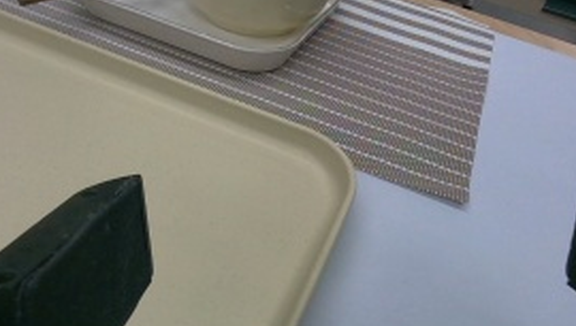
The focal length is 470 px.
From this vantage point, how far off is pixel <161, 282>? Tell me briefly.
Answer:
159 mm or so.
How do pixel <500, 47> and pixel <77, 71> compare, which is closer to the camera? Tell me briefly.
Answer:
Should be pixel <77, 71>.
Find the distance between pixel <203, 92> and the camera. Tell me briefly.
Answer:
Its depth is about 225 mm.
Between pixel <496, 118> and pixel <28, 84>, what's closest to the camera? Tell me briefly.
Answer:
It looks like pixel <28, 84> is nearer.
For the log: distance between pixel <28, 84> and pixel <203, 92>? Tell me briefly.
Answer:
I get 83 mm.
